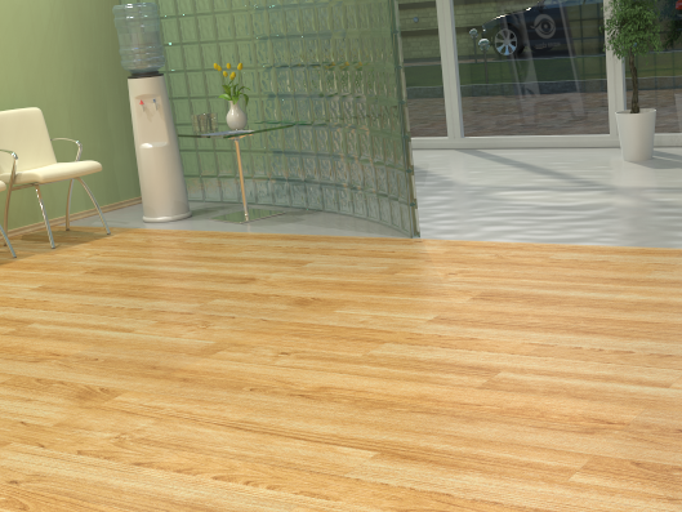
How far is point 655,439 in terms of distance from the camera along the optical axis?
3.43m

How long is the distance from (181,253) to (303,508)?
406 cm

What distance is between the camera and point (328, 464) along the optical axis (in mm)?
3552

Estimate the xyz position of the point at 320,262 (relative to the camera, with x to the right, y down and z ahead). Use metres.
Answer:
(-0.11, 0.04, 6.47)

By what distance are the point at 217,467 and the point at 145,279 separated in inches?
119

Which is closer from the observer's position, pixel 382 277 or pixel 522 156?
pixel 382 277

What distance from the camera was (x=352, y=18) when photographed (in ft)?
23.7

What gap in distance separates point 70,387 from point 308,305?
1306 mm

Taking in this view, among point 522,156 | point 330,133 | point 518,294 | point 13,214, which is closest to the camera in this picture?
point 518,294

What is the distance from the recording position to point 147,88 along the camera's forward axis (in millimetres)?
8188

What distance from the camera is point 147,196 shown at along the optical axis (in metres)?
8.35

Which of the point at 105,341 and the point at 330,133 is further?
the point at 330,133

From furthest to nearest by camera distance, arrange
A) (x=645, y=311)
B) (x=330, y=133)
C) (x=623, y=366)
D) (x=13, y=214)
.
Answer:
(x=13, y=214) > (x=330, y=133) > (x=645, y=311) > (x=623, y=366)

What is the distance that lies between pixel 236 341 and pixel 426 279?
1180 mm

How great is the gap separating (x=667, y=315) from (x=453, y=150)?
607 cm

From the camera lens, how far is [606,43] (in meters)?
9.61

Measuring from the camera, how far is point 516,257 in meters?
6.06

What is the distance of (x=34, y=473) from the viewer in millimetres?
3785

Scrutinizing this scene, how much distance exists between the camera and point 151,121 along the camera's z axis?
27.1 feet

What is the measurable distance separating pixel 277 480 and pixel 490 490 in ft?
2.21

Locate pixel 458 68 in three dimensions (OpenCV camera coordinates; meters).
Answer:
(1.08, -1.71, 10.55)

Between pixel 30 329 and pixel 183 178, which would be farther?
pixel 183 178

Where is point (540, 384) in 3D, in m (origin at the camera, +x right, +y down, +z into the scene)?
(0.71, 0.46, 4.04)
